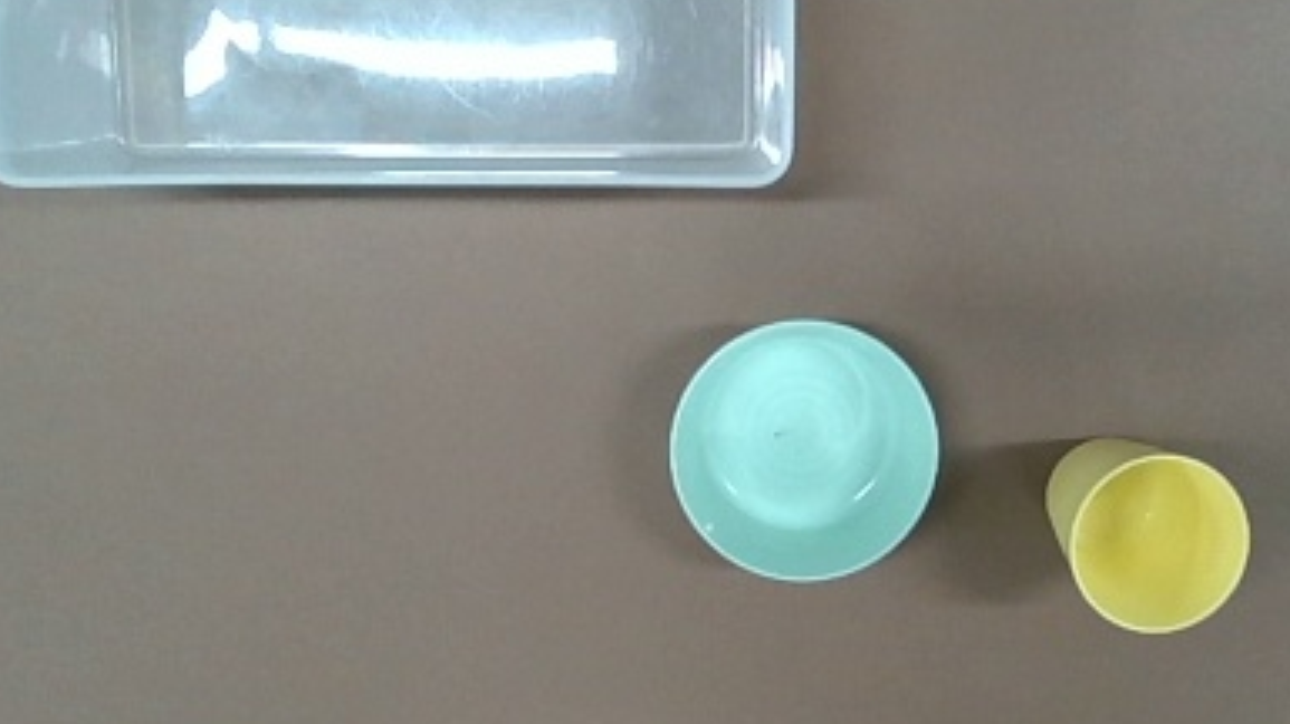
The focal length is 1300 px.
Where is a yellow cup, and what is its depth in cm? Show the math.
Location: (1147, 524)
Opposite edges: (1147, 447), (1147, 631)
Span in pixels = 631 - 447 = 184 px
True span ≈ 8.6 cm
Depth = focal length · true span / span in pixels = 1300 · 8.6 / 184 = 60.8 cm
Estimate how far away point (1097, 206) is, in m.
0.610
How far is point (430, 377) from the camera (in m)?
0.621
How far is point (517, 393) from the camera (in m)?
0.622
